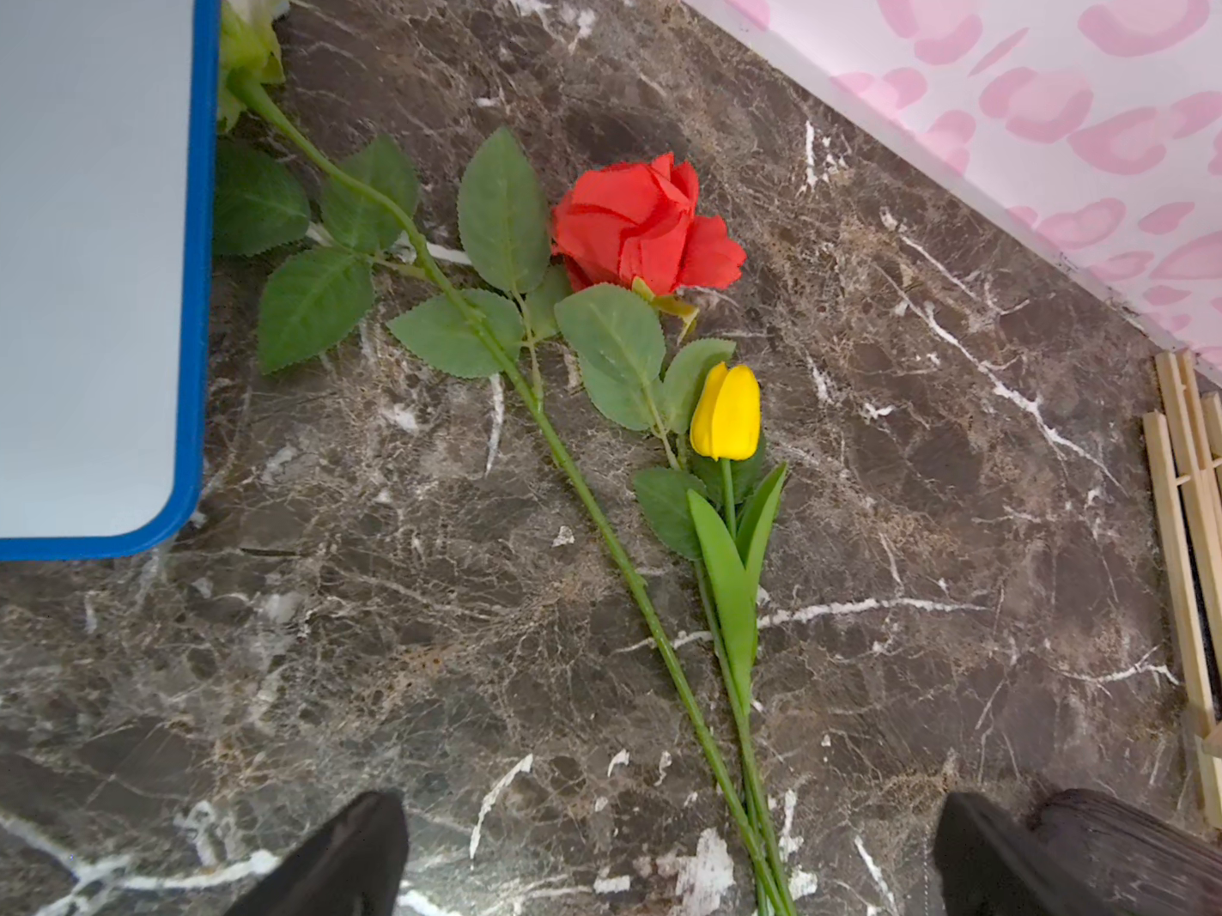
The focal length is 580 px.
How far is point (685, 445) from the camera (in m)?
0.295
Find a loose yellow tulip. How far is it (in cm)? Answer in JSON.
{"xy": [726, 411], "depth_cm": 27.6}
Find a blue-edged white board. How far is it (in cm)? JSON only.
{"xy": [25, 250], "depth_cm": 16.3}
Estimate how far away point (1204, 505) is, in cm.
54.7
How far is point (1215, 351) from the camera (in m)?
0.626
